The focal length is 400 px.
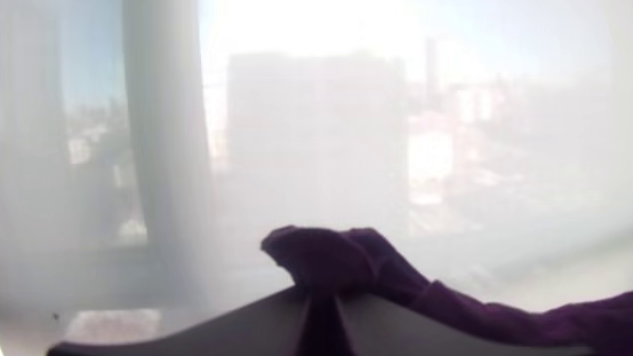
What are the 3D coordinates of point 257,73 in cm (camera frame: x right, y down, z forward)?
(-9.5, -16.9, 62.0)

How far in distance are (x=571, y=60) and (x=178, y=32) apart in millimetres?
800

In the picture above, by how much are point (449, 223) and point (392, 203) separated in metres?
0.14

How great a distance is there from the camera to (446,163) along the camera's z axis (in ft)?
2.35

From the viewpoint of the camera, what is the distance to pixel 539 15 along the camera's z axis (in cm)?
67.9

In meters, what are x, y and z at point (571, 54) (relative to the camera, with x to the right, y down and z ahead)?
(0.566, -0.278, 0.713)

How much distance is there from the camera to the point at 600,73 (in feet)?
2.42

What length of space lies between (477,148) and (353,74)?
0.28m

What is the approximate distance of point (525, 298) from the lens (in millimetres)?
823

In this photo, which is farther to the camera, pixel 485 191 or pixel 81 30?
pixel 485 191

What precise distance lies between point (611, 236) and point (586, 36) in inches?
21.24

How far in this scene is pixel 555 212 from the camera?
0.79m

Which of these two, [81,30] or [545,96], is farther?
[545,96]

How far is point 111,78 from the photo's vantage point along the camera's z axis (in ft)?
1.89

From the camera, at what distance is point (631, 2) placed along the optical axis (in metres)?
0.72

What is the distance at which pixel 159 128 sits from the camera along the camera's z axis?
610mm

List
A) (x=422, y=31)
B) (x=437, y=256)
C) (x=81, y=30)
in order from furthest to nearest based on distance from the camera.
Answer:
(x=437, y=256) → (x=422, y=31) → (x=81, y=30)

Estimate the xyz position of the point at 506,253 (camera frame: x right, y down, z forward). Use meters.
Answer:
(0.420, 0.165, 0.789)

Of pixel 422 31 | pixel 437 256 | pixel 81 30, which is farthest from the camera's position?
pixel 437 256

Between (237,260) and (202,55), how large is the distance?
358mm

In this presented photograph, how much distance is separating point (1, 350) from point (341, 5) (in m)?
1.04

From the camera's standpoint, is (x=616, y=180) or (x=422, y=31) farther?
(x=616, y=180)

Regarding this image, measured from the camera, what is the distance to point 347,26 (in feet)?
2.05
